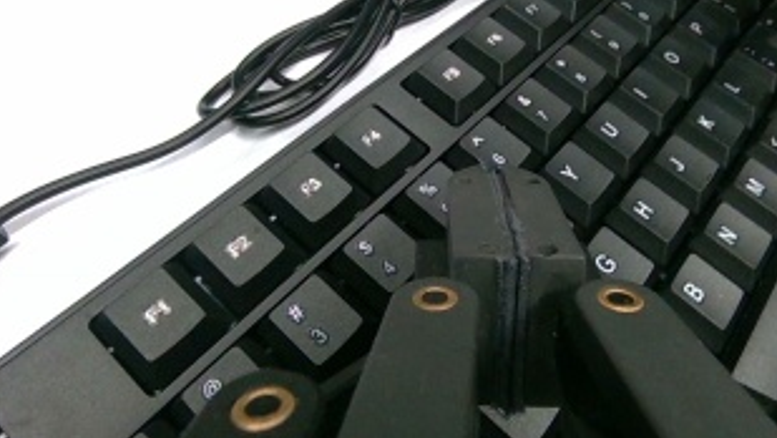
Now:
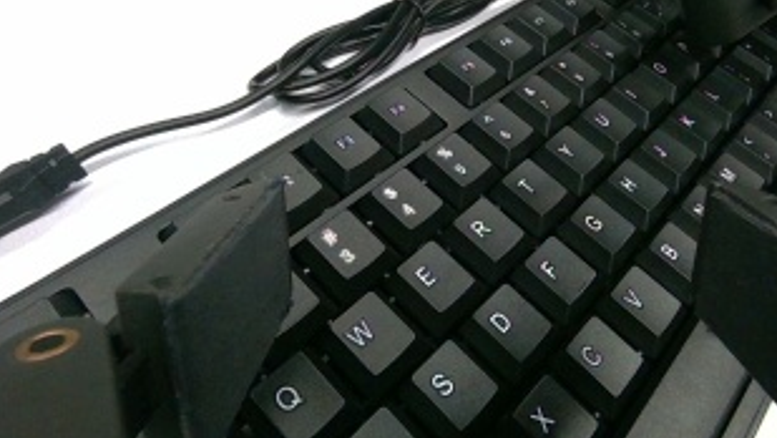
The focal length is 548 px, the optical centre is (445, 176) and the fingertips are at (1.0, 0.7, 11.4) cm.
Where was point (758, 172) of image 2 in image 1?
out of view
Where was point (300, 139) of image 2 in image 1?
[256, 185]
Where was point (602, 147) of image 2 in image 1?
[610, 164]
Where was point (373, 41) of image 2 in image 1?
[343, 41]
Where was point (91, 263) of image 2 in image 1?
[8, 370]
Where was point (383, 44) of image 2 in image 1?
[354, 44]
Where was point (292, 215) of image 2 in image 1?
[249, 287]
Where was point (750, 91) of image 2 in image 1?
[775, 78]
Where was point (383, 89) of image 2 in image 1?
[352, 111]
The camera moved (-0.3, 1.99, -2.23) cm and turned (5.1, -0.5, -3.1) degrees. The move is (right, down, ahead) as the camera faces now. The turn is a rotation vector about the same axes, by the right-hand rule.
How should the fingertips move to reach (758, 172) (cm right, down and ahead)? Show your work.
In image 1: out of view, so can't triangulate
Estimated depth ≈ 16.4 cm
Right of the camera = (x - centre x) × depth / focal length = (758 - 445) × 16.4 / 548 = 9.4 cm
Down from the camera = (y - centre y) × depth / focal length = (172 - 176) × 16.4 / 548 = -0.1 cm
Offset = (right, down, depth) - fingertips = (9.4, -0.1, 16.4) - (1.0, 0.7, 11.4) = (8.4, -0.8, 5.0) cm
If I closed now, would that point be between the fingertips? no
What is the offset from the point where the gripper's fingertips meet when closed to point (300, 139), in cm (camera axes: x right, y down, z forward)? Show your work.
In image 1: (256, 185)
Lens distortion: small
With the camera's turn undone = (256, 185) rotated by (-5.1, 0.5, 3.1) degrees = (259, 224)
Parallax in y = 224 - 139 = 85 px
Pixels from centre = 224 - 176 = 48 px
Depth = (focal length × move down - pixels from centre × move ahead) / parallax = (548 × 1.99 - 48 × (-2.23)) / 85 = (1090.52 - (-107.04)) / 85 = 1197.56 / 85 = 14.1 cm
Right of the camera = (x - centre x) × depth / focal length = (300 - 445) × 14.1 / 548 = -3.7 cm
Down from the camera = (y - centre y) × depth / focal length = (139 - 176) × 14.1 / 548 = -1.0 cm
Offset = (right, down, depth) - fingertips = (-3.7, -1.0, 14.1) - (1.0, 0.7, 11.4) = (-4.7, -1.7, 2.7) cm
If I closed now, would that point be between the fingertips? no
